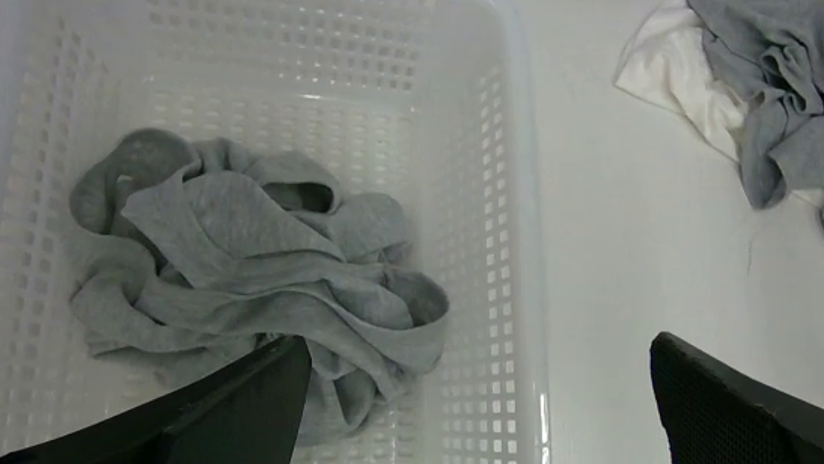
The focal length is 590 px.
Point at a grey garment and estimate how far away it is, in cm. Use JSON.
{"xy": [216, 249], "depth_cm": 28.9}
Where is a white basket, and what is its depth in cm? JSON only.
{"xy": [276, 41], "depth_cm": 36.4}
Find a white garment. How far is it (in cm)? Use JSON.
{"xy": [665, 68], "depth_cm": 48.9}
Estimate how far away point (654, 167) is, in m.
0.486
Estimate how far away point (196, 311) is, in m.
0.290
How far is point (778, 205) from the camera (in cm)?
51.6
